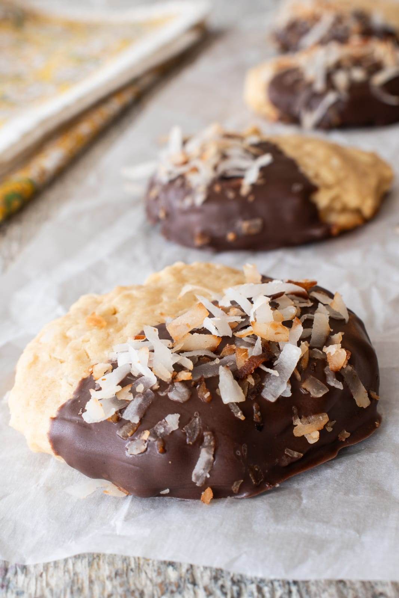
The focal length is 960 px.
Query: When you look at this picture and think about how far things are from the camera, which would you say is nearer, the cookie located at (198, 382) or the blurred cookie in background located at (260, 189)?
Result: the cookie
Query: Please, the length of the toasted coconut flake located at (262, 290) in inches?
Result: 0.6 inches
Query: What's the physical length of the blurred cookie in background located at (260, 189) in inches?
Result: 2.8 inches
